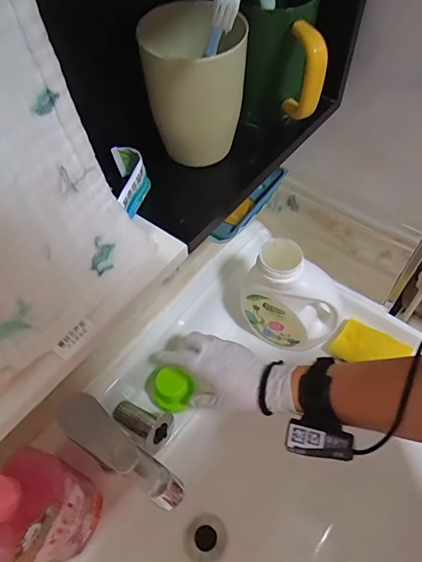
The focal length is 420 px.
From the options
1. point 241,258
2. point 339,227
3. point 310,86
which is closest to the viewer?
point 310,86

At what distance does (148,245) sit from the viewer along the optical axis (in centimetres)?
31.7

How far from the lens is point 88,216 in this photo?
0.29 metres

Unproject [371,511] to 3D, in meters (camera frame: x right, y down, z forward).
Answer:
(0.227, 0.327, 0.595)

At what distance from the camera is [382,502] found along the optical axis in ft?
1.93

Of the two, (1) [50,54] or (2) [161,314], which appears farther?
(2) [161,314]

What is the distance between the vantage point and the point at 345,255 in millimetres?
642

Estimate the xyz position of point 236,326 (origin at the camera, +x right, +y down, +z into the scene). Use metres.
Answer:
(0.042, 0.075, 0.685)

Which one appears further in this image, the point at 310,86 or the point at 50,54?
the point at 310,86

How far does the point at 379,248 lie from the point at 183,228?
317mm

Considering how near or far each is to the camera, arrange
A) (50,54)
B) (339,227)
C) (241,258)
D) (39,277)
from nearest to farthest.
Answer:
(50,54) < (39,277) < (339,227) < (241,258)

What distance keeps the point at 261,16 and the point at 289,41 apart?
0.03m

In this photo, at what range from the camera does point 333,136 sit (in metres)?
0.52

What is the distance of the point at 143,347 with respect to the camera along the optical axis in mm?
621

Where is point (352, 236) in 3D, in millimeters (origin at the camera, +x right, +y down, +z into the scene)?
(205, -65, 603)

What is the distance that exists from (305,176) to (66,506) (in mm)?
490

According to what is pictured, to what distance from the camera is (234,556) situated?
641 mm

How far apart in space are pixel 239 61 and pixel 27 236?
196 millimetres

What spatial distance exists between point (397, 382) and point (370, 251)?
22.7 centimetres

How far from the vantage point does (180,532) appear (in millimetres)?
641

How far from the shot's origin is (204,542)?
64.8 centimetres

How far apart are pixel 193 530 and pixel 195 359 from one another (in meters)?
0.31

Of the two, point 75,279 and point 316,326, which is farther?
point 316,326
